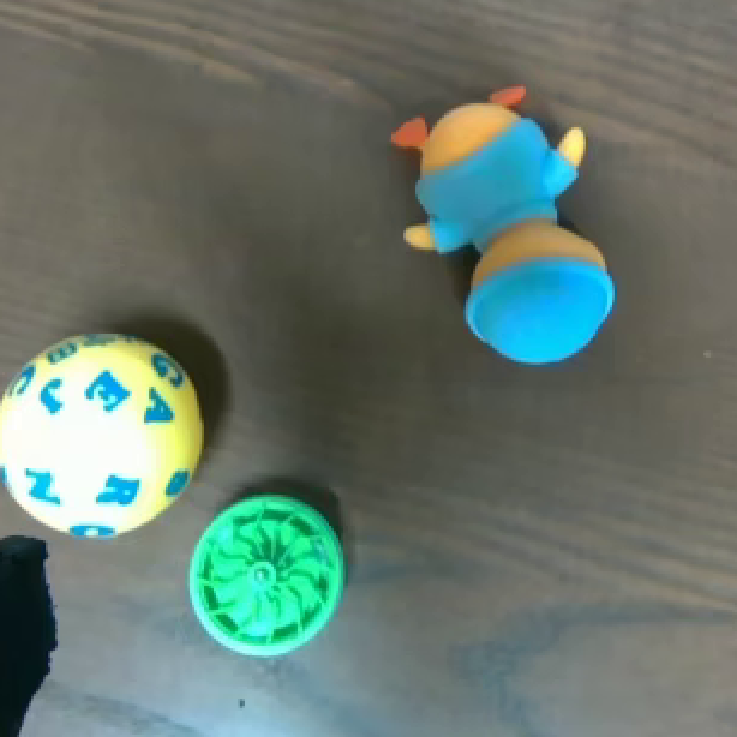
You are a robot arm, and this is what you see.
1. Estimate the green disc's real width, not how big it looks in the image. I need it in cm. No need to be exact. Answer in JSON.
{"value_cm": 5}
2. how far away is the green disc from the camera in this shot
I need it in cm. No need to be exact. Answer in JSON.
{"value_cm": 26}
